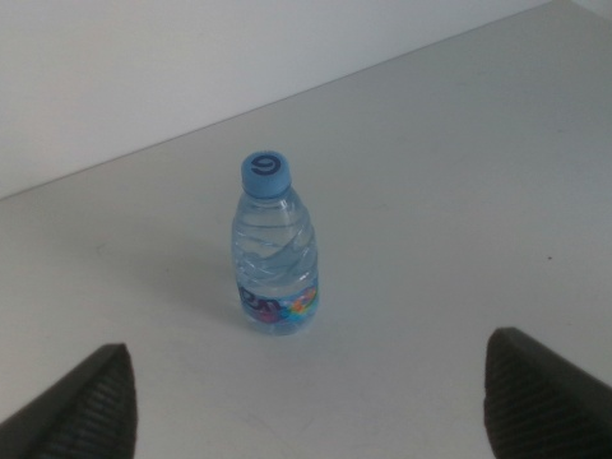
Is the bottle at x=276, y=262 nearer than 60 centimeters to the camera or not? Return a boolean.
true
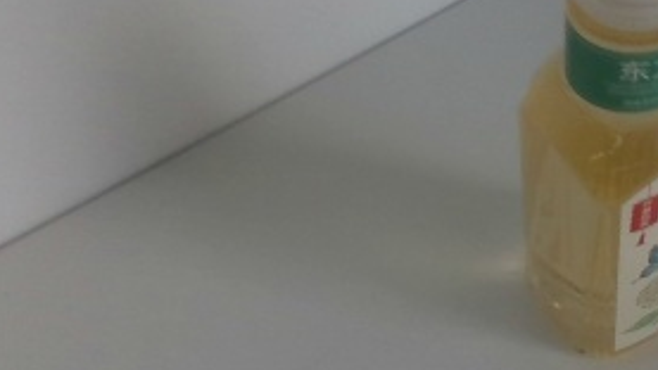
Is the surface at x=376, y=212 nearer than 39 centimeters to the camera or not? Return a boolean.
false
